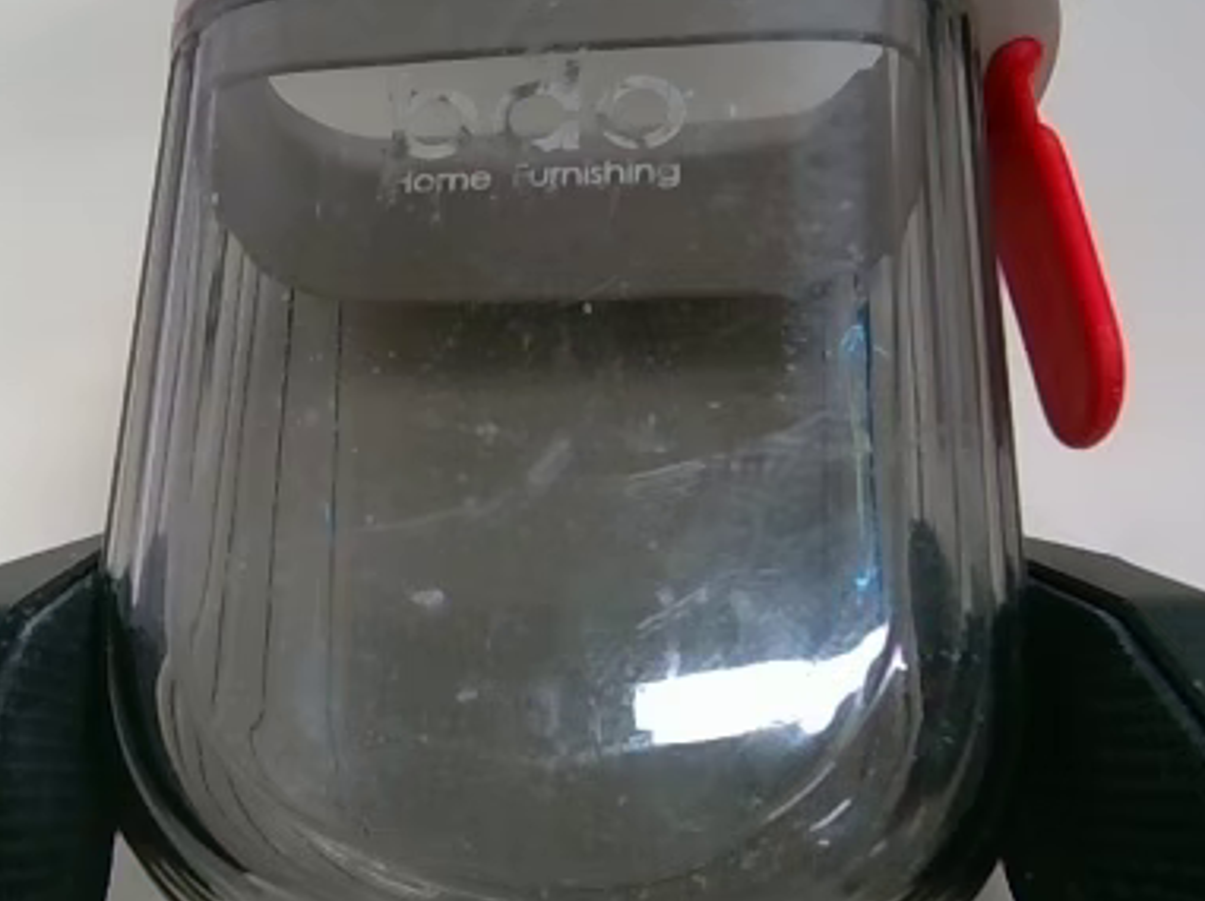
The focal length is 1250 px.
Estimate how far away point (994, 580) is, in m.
0.084
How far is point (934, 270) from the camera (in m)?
0.087
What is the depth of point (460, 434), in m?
0.088
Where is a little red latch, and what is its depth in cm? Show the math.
Location: (1042, 235)
Edges: (993, 59), (1099, 440)
Size in the image = √((1099 − 993)² + (440 − 59)²) = 395 px
Real size ≈ 3.2 cm
Distance = focal length × real size / size in the image = 1250 × 3.2 / 395 = 10.1 cm
